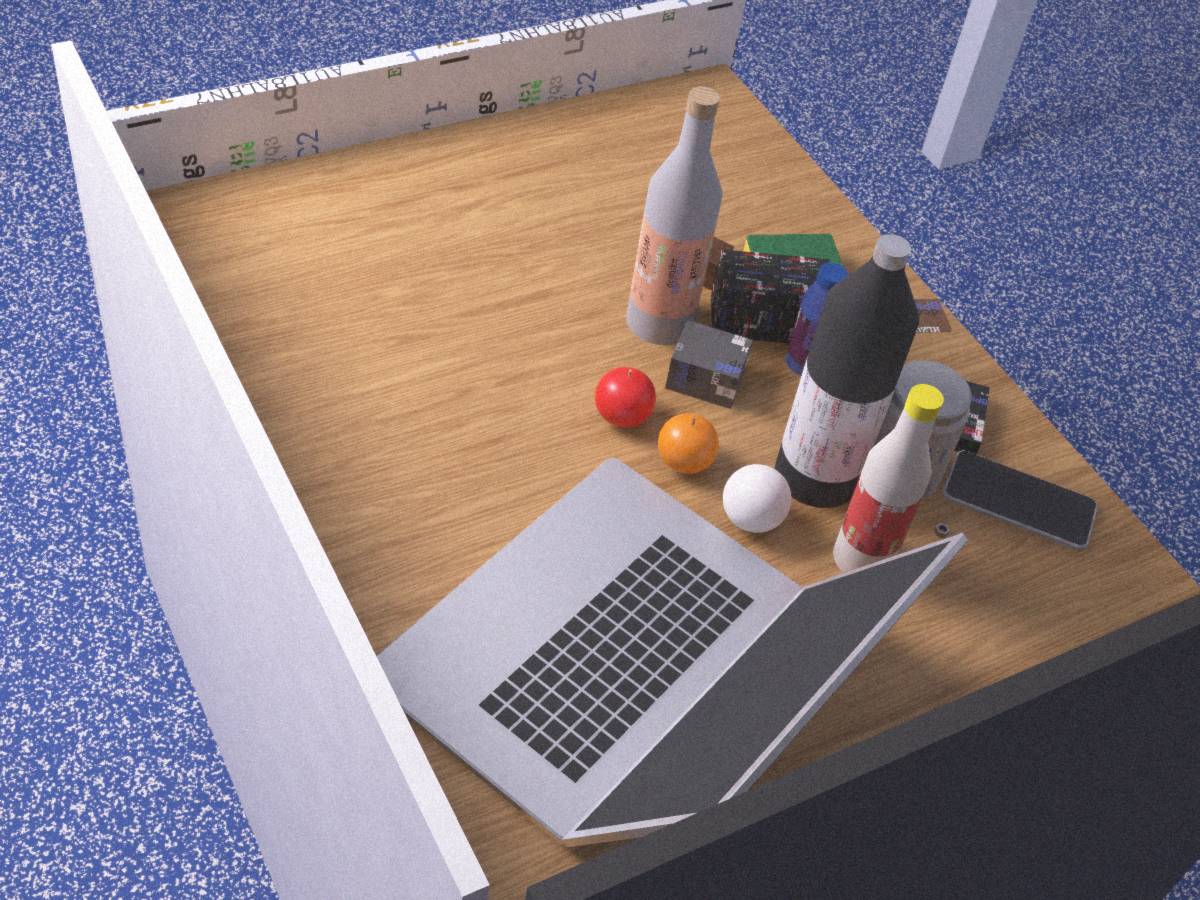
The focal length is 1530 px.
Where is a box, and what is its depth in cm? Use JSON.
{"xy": [708, 364], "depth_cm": 159.5}
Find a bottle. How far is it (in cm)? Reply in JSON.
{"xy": [890, 486], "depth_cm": 138.7}
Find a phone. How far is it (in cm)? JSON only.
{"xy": [1020, 500], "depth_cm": 157.2}
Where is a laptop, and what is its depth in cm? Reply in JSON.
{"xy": [636, 659], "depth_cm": 138.4}
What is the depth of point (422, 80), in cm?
182.2
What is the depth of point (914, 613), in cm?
147.1
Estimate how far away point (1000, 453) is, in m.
1.625
